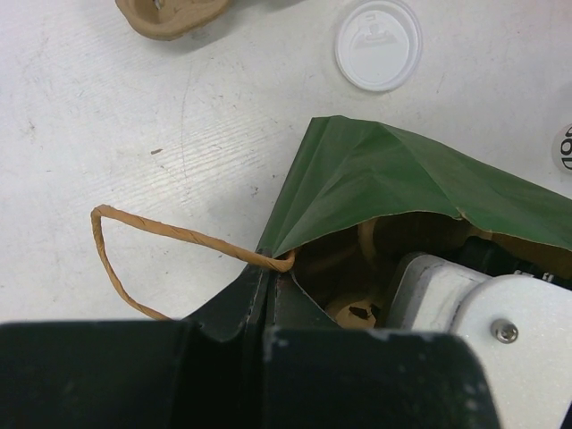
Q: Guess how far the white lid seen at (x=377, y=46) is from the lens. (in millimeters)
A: Approximately 376 mm
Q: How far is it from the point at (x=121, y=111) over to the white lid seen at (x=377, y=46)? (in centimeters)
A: Approximately 28.0 cm
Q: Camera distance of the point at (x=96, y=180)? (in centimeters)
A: Approximately 36.9 cm
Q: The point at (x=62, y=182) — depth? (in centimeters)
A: Approximately 36.5 cm
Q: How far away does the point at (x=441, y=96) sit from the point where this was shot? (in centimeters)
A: Approximately 40.2 cm
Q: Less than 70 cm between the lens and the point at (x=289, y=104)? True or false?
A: True
